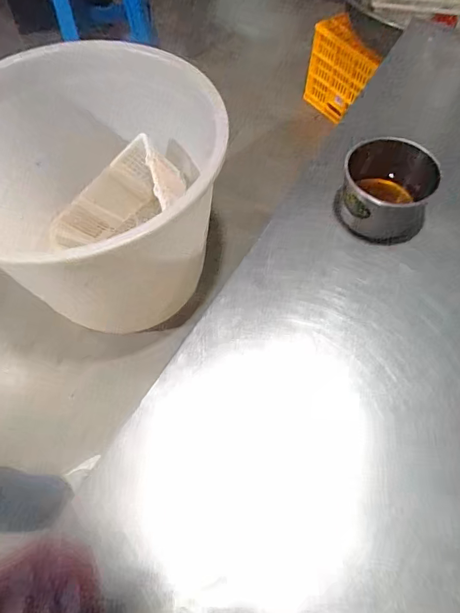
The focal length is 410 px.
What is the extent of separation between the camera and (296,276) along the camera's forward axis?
58.8 centimetres

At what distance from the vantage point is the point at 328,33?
1733mm

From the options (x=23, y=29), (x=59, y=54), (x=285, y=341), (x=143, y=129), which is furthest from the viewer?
(x=23, y=29)

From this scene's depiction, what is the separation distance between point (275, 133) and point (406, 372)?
1.659 m

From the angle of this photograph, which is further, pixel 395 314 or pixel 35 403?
pixel 35 403

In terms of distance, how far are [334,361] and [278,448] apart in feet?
0.426

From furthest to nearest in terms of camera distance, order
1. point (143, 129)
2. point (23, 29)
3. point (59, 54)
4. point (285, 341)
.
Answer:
point (23, 29)
point (143, 129)
point (59, 54)
point (285, 341)

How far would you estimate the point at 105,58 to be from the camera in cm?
107.3

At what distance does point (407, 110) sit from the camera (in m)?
1.069

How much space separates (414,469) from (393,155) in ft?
1.445

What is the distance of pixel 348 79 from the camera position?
1736mm

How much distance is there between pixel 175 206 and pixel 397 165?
397mm

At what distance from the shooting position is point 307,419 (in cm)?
51.0

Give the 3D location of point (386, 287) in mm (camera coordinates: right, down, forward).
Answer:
(222, -28, 580)

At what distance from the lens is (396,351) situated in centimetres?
52.5

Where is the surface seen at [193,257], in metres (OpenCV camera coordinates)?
(-0.092, -0.124, 1.034)

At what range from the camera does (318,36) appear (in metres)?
1.764

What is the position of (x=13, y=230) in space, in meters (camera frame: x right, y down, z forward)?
(-0.689, -0.241, 1.299)

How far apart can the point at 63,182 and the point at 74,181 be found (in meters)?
0.034

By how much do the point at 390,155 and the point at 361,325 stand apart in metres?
0.272

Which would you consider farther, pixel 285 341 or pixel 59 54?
pixel 59 54

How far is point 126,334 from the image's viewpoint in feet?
4.222
